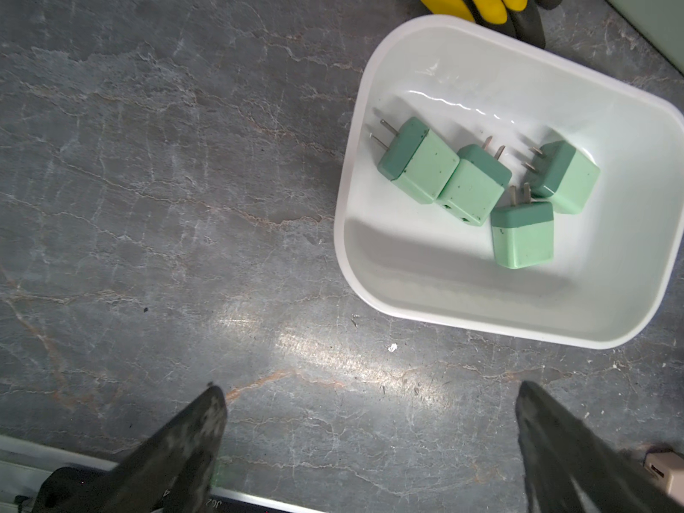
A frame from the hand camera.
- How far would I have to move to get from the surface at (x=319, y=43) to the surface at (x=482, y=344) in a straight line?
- Somewhere around 267 millimetres.
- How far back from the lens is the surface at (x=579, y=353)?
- Somewhere near 262 millimetres.
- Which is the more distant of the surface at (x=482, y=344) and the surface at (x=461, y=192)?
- The surface at (x=482, y=344) is deeper.
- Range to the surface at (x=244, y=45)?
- Somewhere near 206 millimetres.
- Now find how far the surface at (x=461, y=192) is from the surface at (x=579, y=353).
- Just about 203 millimetres.
